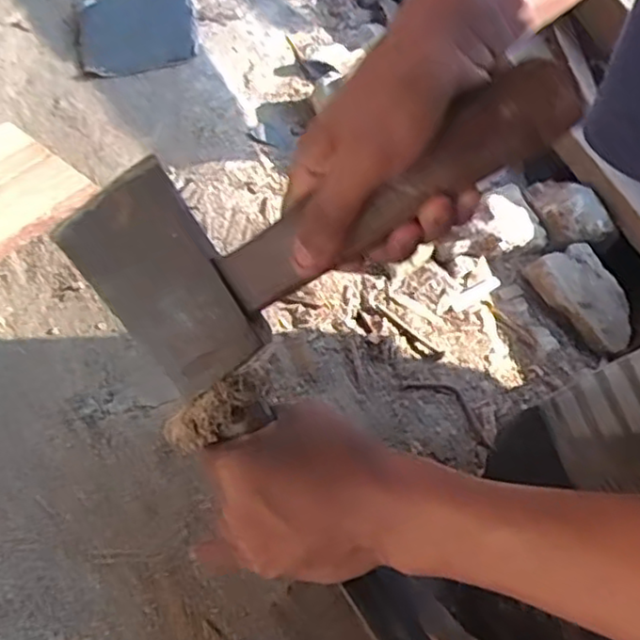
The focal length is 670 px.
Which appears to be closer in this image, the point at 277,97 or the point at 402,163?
the point at 402,163

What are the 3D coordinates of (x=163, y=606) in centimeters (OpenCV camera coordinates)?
(-9.2, 16.8, 39.3)

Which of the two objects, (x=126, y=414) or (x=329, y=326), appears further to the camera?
(x=329, y=326)

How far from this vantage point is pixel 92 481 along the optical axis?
430 millimetres

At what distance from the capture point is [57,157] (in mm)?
572

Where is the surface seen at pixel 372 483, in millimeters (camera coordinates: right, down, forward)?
(24, 75, 307)

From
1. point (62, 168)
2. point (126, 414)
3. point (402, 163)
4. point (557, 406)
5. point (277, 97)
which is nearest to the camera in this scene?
point (402, 163)

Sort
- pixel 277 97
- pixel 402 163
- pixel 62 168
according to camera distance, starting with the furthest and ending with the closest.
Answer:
1. pixel 277 97
2. pixel 62 168
3. pixel 402 163

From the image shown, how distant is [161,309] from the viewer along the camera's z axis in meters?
0.326

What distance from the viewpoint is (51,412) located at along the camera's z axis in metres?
0.451

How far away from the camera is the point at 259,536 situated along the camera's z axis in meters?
0.312

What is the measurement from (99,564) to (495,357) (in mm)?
301

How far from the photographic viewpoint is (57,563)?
0.403 metres

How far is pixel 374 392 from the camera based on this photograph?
47.3cm

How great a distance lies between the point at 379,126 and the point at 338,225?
0.152 feet

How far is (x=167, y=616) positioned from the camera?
0.390m

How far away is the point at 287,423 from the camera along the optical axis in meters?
0.352

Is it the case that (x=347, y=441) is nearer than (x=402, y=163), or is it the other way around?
(x=402, y=163)

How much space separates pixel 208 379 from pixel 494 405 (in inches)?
9.11

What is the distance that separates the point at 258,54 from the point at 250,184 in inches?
6.80

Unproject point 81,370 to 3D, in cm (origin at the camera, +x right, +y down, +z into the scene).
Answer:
(-16.8, 3.5, 47.3)

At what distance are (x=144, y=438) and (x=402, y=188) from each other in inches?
9.87

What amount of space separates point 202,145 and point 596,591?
0.479 meters
